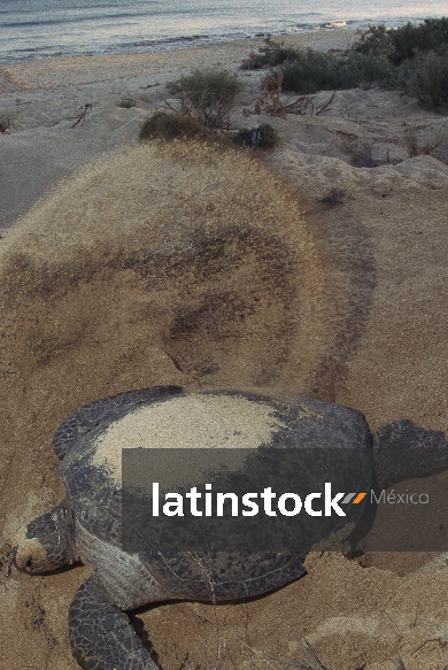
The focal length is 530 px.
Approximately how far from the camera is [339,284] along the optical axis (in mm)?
4200

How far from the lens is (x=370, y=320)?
12.4 ft

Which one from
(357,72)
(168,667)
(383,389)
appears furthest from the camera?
(357,72)

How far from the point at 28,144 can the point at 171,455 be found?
22.2ft

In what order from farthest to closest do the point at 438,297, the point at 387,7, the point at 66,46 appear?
the point at 387,7 → the point at 66,46 → the point at 438,297

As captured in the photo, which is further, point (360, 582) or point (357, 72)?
point (357, 72)

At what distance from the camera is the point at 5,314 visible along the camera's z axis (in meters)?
3.71

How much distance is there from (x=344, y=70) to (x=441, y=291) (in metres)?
9.36

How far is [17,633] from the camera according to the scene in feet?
6.89

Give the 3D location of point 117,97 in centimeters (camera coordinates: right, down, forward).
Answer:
(-216, -480, 1080)

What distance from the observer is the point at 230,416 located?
2.36 m

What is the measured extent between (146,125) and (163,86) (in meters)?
4.73

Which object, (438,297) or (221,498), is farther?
(438,297)

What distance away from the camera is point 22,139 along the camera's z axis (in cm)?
772

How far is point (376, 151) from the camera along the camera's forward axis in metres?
7.36

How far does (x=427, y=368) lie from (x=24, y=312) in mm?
2693

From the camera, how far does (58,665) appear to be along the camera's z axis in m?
2.01

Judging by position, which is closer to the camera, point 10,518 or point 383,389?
point 10,518

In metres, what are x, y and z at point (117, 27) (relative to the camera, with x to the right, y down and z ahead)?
(-5.14, -14.78, 25.75)

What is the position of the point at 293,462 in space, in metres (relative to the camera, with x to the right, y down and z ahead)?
(0.29, 0.54, 2.28)

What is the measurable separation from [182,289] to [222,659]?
107 inches

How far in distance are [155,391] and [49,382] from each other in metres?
0.73

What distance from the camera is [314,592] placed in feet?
7.24
